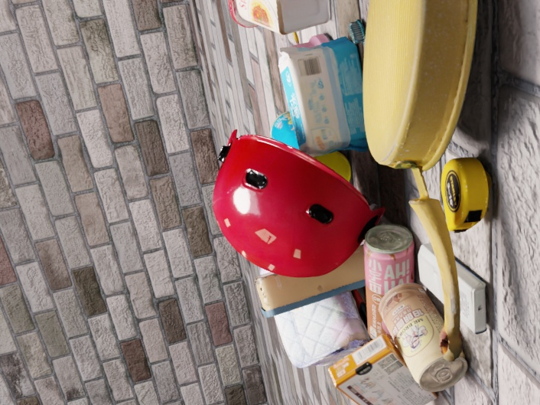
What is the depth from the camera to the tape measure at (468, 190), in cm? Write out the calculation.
Edge pixels: (461, 157), (462, 231)
Physical span parallel to the image plane ≈ 6.2 cm
Apparent span = √((462 - 461)² + (231 - 157)²) = 74 px
Focal length ≈ 700 px
Depth = focal length × physical span / apparent span = 700 × 6.2 / 74 = 58.6 cm
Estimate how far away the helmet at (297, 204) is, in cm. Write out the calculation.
Edge pixels: (217, 156), (358, 247)
Physical span parallel to the image plane ≈ 20.2 cm
Apparent span = √((358 - 217)² + (247 - 156)²) = 168 px
Depth = focal length × physical span / apparent span = 700 × 20.2 / 168 = 84.2 cm
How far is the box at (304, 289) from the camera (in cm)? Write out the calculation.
Edge pixels: (257, 296), (364, 266)
Physical span parallel to the image plane ≈ 15.2 cm
Apparent span = √((364 - 257)² + (296 - 266)²) = 111 px
Depth = focal length × physical span / apparent span = 700 × 15.2 / 111 = 95.9 cm
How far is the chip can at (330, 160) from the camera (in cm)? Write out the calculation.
Edge pixels: (272, 123), (351, 167)
Physical span parallel to the image plane ≈ 13.6 cm
Apparent span = √((351 - 272)² + (167 - 123)²) = 90 px
Depth = focal length × physical span / apparent span = 700 × 13.6 / 90 = 105.8 cm
